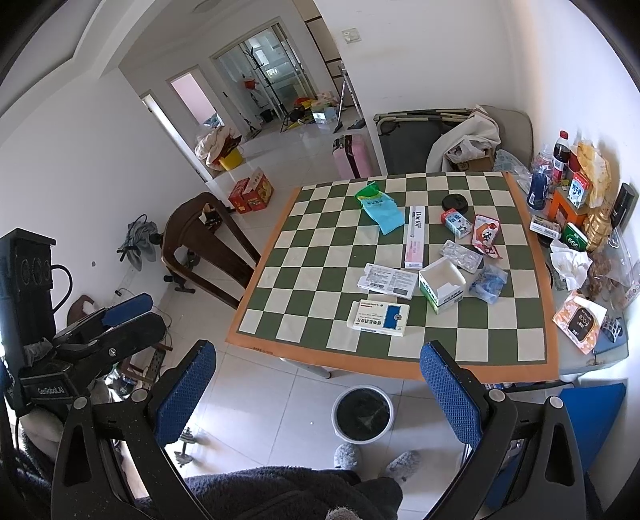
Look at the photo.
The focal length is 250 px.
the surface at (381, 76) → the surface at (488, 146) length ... 0.75 m
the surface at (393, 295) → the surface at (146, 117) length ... 2.99 m
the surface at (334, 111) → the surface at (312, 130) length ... 0.47 m
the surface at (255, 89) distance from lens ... 3.89 m
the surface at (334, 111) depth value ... 3.24 m
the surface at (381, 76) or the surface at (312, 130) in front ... The surface at (381, 76)
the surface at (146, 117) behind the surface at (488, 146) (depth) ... 0.84 m
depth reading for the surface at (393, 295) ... 0.61 m
